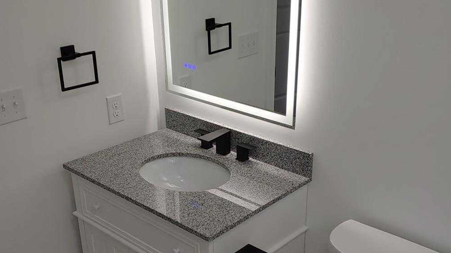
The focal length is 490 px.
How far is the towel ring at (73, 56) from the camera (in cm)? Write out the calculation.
Opposite edges: (72, 45), (72, 90)
Real span ≈ 17.8 cm
Apparent span = 90 - 45 = 45 px
Distance = focal length * real span / apparent span = 490 * 17.8 / 45 = 193.8 cm
